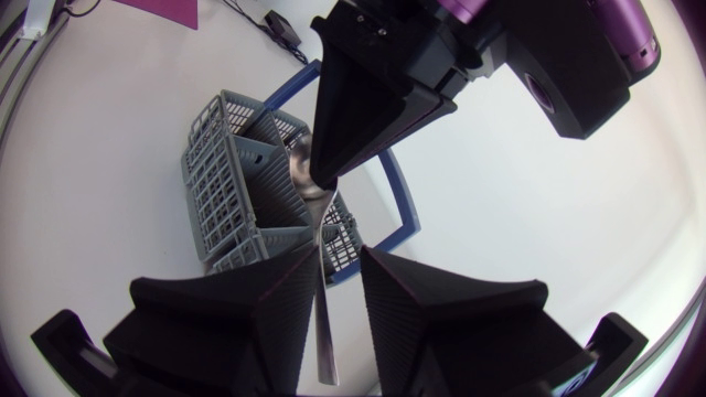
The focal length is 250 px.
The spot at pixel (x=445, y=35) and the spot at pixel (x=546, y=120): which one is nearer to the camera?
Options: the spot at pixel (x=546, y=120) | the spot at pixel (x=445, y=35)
the spot at pixel (x=445, y=35)
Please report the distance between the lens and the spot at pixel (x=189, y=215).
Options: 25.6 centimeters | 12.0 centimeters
25.6 centimeters
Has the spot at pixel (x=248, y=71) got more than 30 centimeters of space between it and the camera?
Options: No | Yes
Yes
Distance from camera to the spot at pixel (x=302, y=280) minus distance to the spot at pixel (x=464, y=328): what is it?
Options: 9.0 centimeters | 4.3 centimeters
4.3 centimeters
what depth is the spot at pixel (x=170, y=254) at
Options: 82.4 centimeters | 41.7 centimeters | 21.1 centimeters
21.1 centimeters
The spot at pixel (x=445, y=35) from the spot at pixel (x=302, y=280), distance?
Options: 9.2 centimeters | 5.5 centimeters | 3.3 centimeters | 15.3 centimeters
9.2 centimeters
